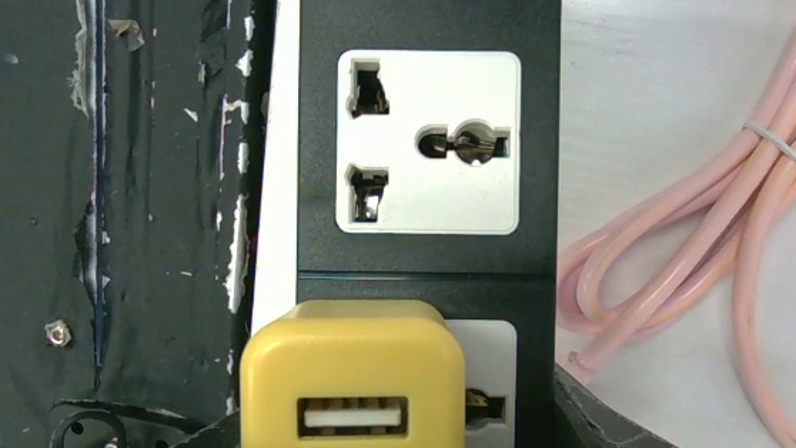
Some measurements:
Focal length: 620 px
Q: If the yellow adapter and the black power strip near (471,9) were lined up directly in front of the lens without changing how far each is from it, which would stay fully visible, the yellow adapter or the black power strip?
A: the yellow adapter
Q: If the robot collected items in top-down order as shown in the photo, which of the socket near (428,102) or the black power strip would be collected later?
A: the socket
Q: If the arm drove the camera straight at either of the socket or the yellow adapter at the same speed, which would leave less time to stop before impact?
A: the yellow adapter
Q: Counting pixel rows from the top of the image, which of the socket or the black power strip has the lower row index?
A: the black power strip
